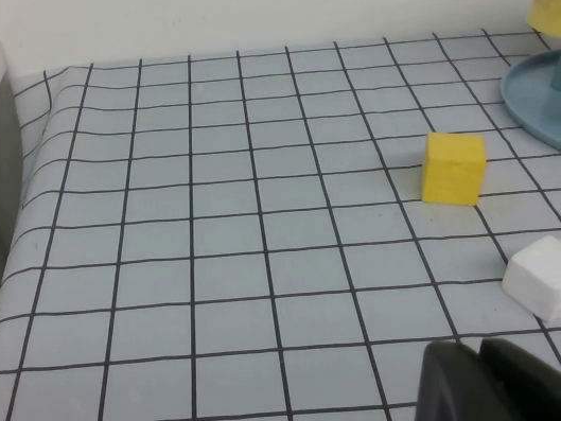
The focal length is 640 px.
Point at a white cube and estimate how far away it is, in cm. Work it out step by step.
Location: (531, 281)
Opposite edges: (531, 244), (531, 311)
Apparent span = 311 - 244 = 67 px
Actual span ≈ 4.0 cm
Distance from the camera = focal length × actual span / apparent span = 640 × 4.0 / 67 = 38.2 cm
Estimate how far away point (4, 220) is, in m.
0.769
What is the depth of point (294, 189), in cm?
50.7
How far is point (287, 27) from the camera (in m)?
0.697
